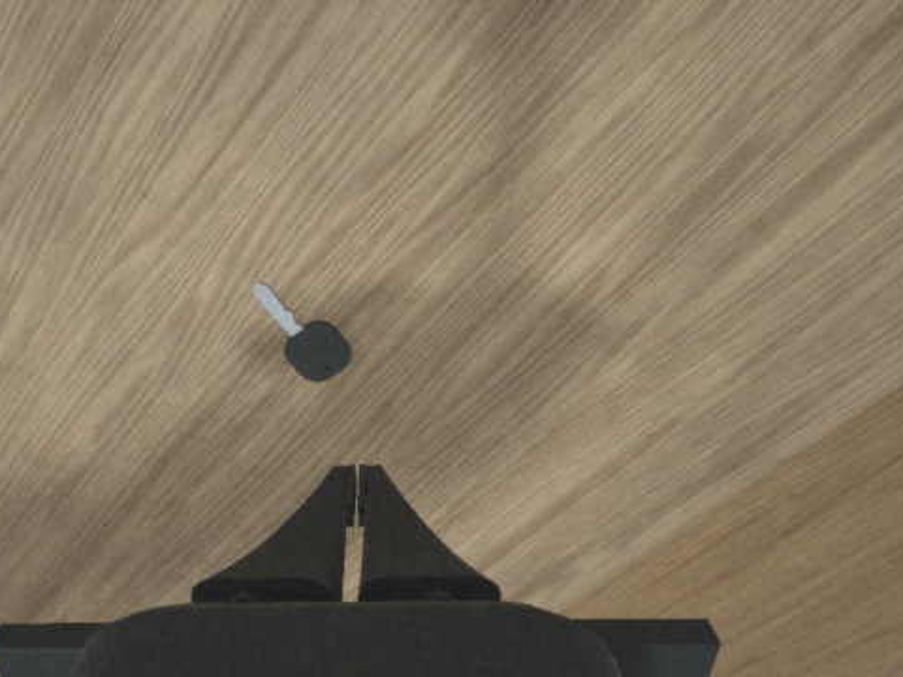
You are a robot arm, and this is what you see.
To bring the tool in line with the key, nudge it left.
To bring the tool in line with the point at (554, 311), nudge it right.
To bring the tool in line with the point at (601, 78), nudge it right.
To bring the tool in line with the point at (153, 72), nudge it left.
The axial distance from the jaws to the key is 3.7 inches.
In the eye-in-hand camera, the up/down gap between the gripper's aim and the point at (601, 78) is 3.6 inches up.
